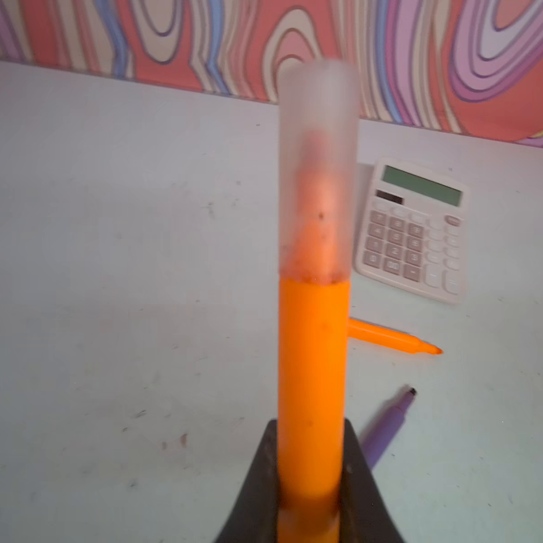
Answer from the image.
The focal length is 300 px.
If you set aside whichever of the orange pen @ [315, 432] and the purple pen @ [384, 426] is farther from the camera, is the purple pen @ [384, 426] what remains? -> No
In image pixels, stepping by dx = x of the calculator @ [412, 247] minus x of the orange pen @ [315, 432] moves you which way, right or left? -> Right
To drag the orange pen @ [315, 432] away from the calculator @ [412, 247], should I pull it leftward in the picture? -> Yes
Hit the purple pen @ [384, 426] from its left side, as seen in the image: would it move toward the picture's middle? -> No
